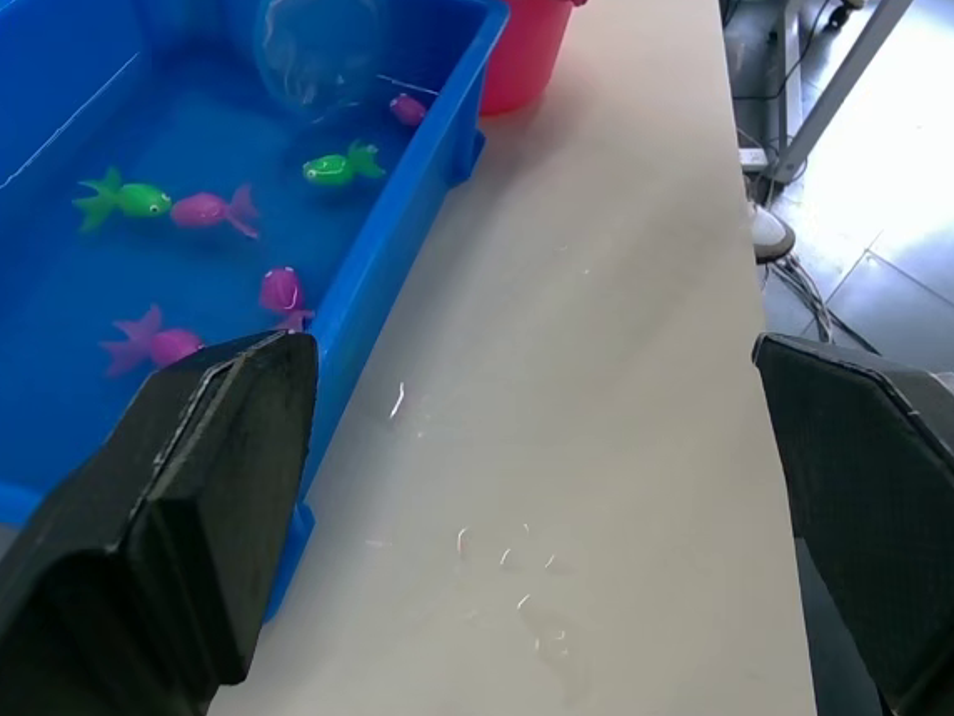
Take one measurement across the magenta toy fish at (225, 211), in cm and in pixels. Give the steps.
Actual size ≈ 3.6 cm
Edge pixels: (170, 211), (257, 211)
Size in the image = 257 - 170 = 87 px
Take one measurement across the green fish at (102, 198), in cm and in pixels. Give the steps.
Actual size ≈ 3.5 cm
Edge pixels: (74, 205), (154, 187)
Size in the image = sqrt((154 - 74)^2 + (205 - 187)^2) = 82 px
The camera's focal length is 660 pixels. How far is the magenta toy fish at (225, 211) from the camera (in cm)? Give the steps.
Distance from the camera = focal length * actual size / size in the image = 660 * 3.6 / 87 = 27.3 cm
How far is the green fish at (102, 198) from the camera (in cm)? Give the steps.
Distance from the camera = focal length * actual size / size in the image = 660 * 3.5 / 82 = 28.2 cm
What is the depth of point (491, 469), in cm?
26.7
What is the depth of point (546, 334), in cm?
31.1
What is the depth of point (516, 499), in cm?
26.1
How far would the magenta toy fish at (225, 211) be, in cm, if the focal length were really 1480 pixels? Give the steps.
Distance from the camera = focal length * actual size / size in the image = 1480 * 3.6 / 87 = 61.2 cm
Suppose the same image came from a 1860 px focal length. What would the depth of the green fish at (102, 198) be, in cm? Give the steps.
Distance from the camera = focal length * actual size / size in the image = 1860 * 3.5 / 82 = 79.4 cm
